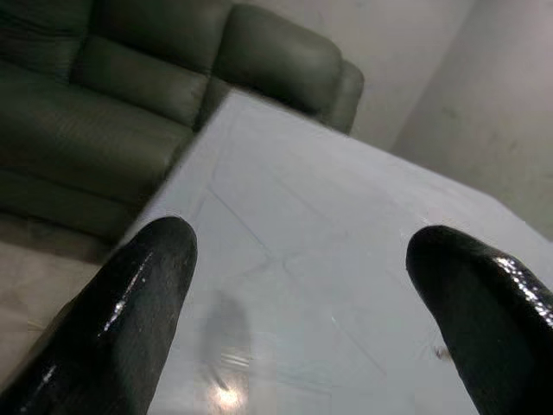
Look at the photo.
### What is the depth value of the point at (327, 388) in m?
0.180

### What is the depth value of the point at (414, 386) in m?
0.207

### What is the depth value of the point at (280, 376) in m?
0.175

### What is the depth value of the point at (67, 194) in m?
0.969

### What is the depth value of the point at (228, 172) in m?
0.374

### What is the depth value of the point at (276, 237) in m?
0.295

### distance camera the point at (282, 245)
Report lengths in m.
0.287

